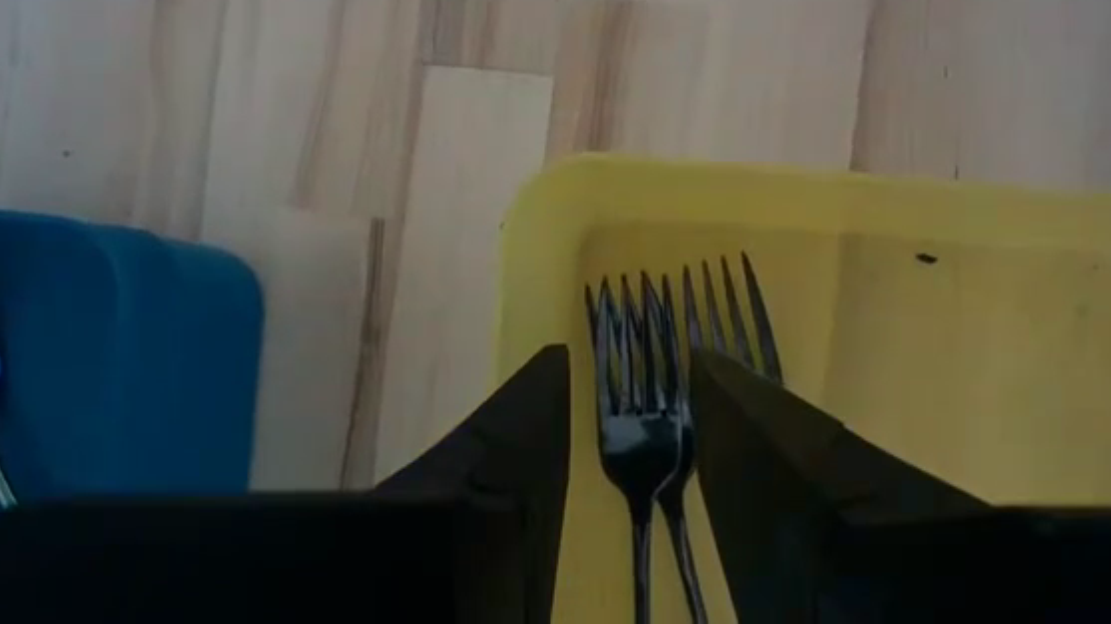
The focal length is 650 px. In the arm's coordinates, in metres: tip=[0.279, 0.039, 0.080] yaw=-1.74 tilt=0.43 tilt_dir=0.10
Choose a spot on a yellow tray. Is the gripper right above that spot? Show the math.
Yellow tray: pixel (1014, 361)
Spot straight below the gripper: (656, 355)
Error right in the picture: about 0.106 m
Error up in the picture: about -0.002 m
Picture right, in the arm's axes = (cos(yaw), sin(yaw)) = (cos(-1.74), sin(-1.74)) = (-0.168, -0.986)
Picture up, in the arm's axes = (-sin(yaw), cos(yaw)) = (0.986, -0.168)
Move = error right * picture right + error up * picture up = 0.106 * (-0.168, -0.986) + (-0.002) * (0.986, -0.168) = (-0.020, -0.104) m
Target = tip + move = (0.279, 0.039) + (-0.020, -0.104) = (0.259, -0.065) m
Length of the move = sqrt((-0.020)^2 + (-0.104)^2) = 0.106 m
Lined up (within 0.02 m)? 0.106 >= 0.02, so no
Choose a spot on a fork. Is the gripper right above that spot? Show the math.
Fork: pixel (637, 403)
Spot straight below the gripper: (656, 355)
Error right in the picture: about -0.006 m
Error up in the picture: about -0.014 m
Picture right, in the arm's axes = (cos(yaw), sin(yaw)) = (cos(-1.74), sin(-1.74)) = (-0.168, -0.986)
Picture up, in the arm's axes = (-sin(yaw), cos(yaw)) = (0.986, -0.168)
Move = error right * picture right + error up * picture up = -0.006 * (-0.168, -0.986) + (-0.014) * (0.986, -0.168) = (-0.013, 0.008) m
Target = tip + move = (0.279, 0.039) + (-0.013, 0.008) = (0.266, 0.047) m
Length of the move = sqrt((-0.013)^2 + 0.008^2) = 0.015 m
Lined up (within 0.02 m)? 0.015 < 0.02, so yes
